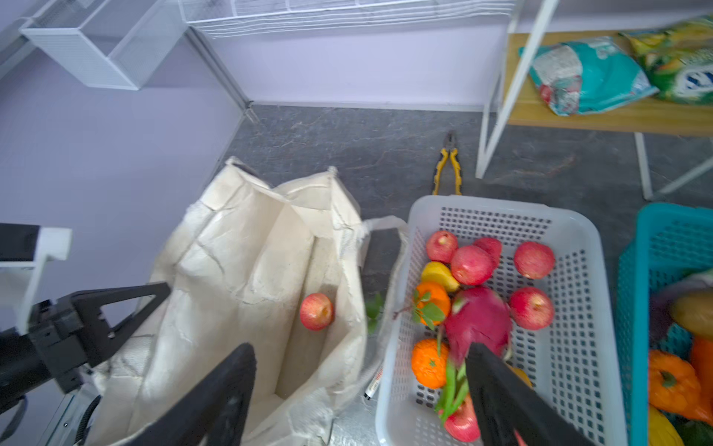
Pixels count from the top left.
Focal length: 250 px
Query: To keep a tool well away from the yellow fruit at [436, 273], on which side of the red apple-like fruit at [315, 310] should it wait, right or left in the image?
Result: left
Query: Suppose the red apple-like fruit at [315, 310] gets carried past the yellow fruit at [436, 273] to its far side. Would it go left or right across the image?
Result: right
